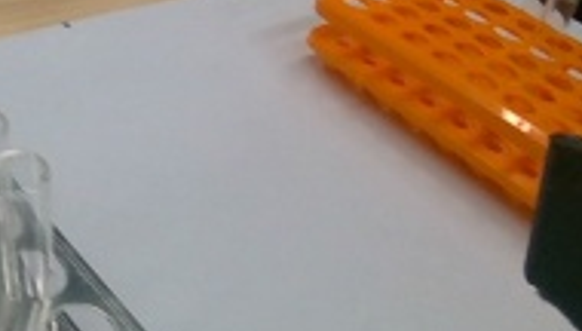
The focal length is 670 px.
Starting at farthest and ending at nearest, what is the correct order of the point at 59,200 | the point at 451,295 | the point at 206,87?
the point at 206,87
the point at 451,295
the point at 59,200

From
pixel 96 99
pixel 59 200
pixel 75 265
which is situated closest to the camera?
pixel 75 265

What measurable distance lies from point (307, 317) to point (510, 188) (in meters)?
0.145

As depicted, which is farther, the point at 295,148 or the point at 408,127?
the point at 408,127

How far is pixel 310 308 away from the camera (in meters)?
0.287

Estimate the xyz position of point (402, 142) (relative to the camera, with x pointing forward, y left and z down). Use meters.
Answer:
(0.398, -0.061, -0.013)

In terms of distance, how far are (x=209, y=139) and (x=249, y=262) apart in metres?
0.083

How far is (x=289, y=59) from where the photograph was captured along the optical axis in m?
0.435

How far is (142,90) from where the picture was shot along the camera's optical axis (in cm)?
36.7

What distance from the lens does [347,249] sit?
12.59 inches

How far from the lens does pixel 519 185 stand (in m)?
0.364

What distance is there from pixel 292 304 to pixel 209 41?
20.4 centimetres

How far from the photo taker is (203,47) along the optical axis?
419 millimetres

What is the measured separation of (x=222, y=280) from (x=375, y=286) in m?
0.070

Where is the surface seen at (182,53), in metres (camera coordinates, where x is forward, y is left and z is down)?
(0.407, 0.068, -0.069)

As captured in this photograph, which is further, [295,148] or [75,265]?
[295,148]

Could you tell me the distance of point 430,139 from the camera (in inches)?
15.74

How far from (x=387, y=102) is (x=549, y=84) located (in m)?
0.085

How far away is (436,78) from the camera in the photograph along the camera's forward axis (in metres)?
0.375

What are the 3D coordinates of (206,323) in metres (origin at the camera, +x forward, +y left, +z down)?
(0.265, 0.034, 0.063)

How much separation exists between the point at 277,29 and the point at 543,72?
0.546 ft

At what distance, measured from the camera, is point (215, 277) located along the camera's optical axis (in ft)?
0.928

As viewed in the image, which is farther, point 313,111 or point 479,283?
point 313,111
